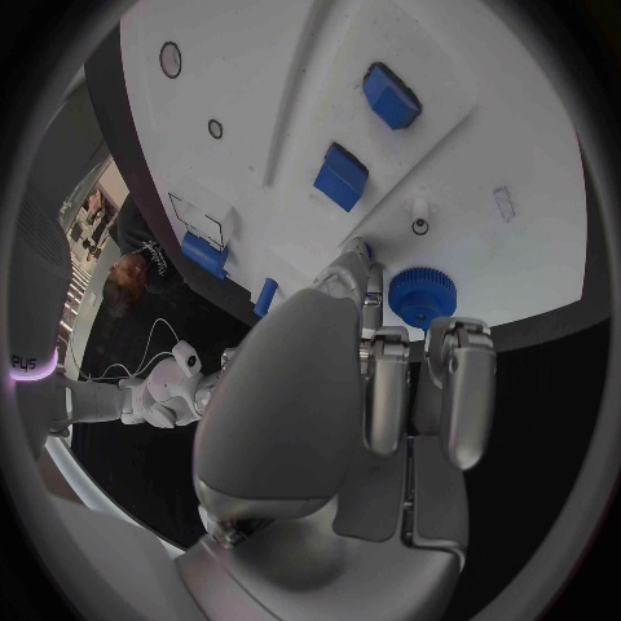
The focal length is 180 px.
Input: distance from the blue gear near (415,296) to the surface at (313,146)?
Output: 4.4 inches
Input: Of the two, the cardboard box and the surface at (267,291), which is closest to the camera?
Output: The camera can't see the cardboard box from here.
